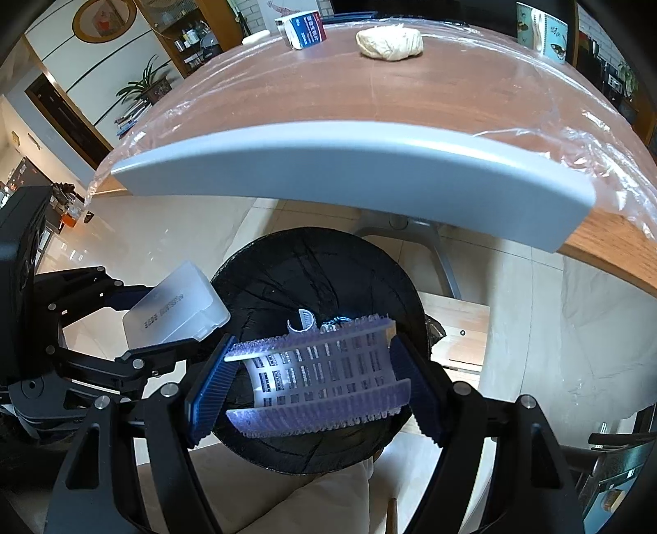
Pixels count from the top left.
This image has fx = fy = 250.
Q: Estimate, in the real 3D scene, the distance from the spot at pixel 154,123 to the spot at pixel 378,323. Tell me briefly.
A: About 32.0 cm, straight-line.
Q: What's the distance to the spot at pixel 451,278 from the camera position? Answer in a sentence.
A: The depth is 72.5 cm.
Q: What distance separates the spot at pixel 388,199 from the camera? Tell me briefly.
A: 9.0 cm from the camera.
